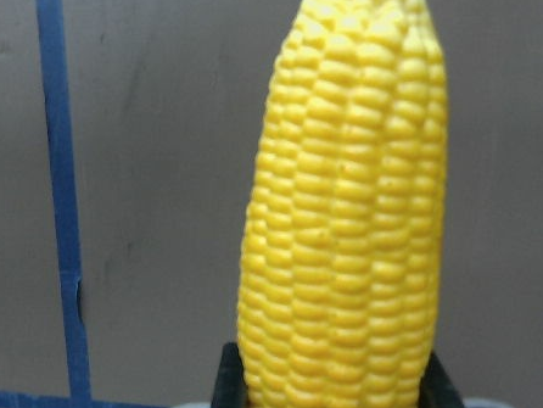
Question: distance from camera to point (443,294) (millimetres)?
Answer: About 218 millimetres.

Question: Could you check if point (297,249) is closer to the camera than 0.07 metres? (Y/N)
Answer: N

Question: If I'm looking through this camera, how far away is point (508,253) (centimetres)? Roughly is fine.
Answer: Close to 21 centimetres.

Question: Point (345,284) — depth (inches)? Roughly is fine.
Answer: The camera is 5 inches from point (345,284).

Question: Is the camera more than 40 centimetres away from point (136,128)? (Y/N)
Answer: N

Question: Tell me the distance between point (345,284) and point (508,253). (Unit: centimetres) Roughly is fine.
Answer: Approximately 12 centimetres.

